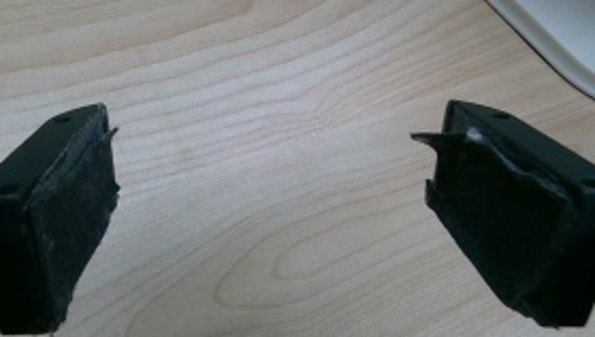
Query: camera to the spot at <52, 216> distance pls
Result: 7.2 centimeters
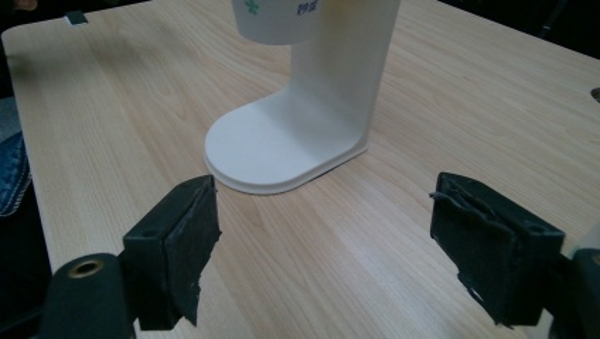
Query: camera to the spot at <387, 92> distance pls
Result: 32.6 centimeters
